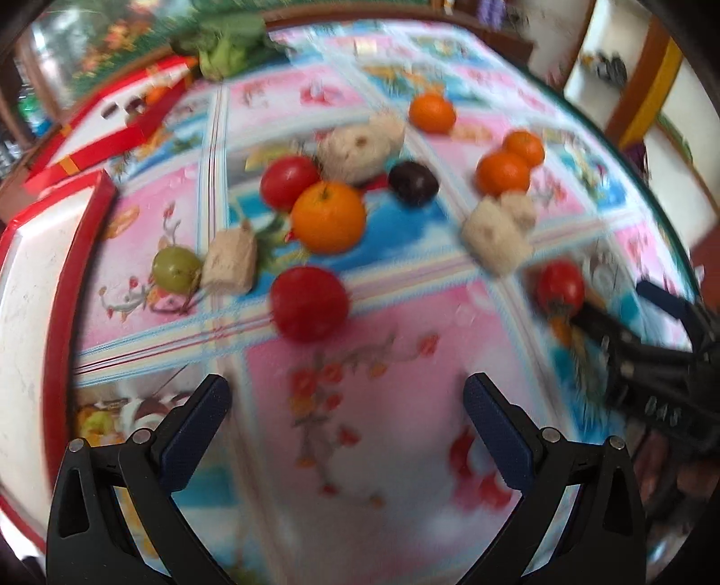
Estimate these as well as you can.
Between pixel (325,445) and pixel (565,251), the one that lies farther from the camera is pixel (565,251).
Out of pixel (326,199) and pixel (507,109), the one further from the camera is pixel (507,109).
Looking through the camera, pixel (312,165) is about 5.2in away.
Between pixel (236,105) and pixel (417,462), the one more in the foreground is pixel (417,462).
